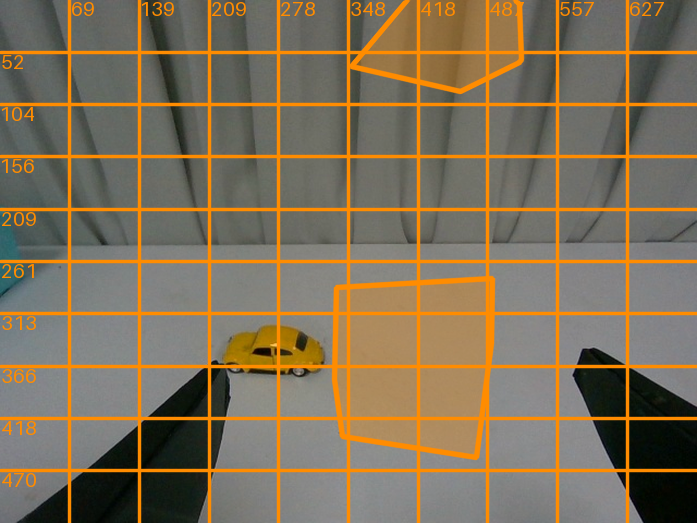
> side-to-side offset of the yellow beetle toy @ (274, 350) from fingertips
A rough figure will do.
left: 8 centimeters
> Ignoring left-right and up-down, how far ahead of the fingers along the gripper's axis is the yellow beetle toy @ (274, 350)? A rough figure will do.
roughly 24 centimeters
